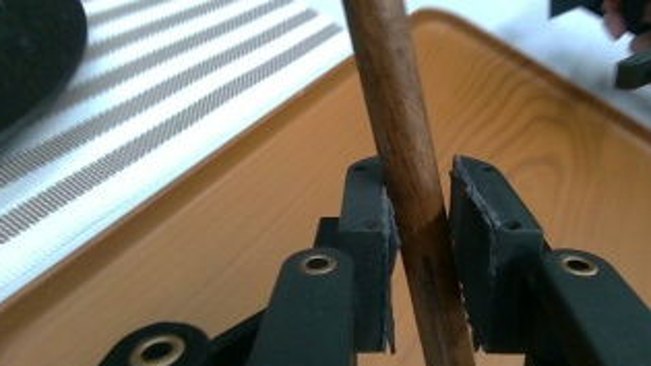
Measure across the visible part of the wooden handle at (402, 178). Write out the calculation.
Physical span ≈ 1.1 cm
Endpoints: (384, 182), (437, 171)
Apparent span = √((437 - 384)² + (182 - 171)²) = 54 px
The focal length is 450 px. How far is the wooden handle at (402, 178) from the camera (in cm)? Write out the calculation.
Distance from the camera = focal length · physical span / apparent span = 450 · 1.1 / 54 = 9.2 cm
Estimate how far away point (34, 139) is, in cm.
19.8
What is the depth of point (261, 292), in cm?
18.3
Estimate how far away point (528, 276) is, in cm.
7.6
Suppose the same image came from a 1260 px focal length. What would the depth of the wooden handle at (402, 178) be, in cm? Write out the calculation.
Distance from the camera = focal length · physical span / apparent span = 1260 · 1.1 / 54 = 25.7 cm
